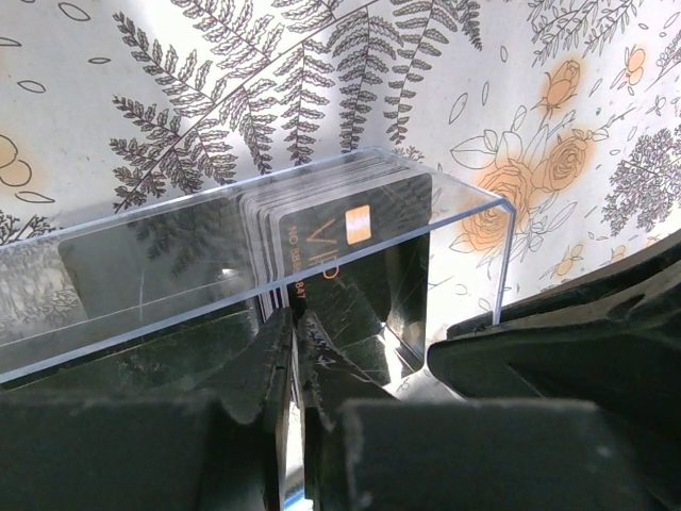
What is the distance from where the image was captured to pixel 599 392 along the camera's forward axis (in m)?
0.116

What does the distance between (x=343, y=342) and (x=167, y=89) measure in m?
0.100

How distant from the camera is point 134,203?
5.38 inches

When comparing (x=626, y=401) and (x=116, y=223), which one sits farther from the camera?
(x=116, y=223)

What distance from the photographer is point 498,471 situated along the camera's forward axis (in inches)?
1.23

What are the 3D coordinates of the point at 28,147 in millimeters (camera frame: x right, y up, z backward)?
(-85, 29, -116)

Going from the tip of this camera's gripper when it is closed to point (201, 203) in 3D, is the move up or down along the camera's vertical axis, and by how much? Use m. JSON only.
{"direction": "up", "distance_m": 0.037}

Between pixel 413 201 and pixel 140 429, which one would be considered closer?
pixel 140 429

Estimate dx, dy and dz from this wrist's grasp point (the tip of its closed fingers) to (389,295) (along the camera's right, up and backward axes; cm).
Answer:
(3.2, 0.6, -1.4)

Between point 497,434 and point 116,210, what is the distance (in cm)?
13.2

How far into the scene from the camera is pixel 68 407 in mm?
31

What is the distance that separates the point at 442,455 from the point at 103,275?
12.4 cm

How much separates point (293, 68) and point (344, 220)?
0.170ft

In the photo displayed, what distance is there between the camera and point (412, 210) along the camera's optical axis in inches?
5.44

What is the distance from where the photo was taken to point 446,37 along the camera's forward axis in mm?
165

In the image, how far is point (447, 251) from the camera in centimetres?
21.5

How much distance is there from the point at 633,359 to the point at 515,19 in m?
0.132

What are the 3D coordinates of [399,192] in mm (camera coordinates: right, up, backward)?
(18, 20, -144)

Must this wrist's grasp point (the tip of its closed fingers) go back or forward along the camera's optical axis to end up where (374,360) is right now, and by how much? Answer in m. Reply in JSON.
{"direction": "forward", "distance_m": 0.026}

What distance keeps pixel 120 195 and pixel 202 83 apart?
4.2cm

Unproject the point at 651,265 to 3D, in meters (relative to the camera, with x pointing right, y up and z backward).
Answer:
(0.076, -0.003, -0.119)

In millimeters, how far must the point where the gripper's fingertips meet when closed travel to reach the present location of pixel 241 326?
22

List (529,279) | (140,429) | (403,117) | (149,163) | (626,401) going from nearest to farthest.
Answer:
(140,429) < (626,401) < (149,163) < (403,117) < (529,279)

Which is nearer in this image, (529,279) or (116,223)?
(116,223)

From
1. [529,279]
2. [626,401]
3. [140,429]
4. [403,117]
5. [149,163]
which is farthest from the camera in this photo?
[529,279]

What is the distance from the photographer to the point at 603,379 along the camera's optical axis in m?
0.113

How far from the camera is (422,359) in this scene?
184 mm
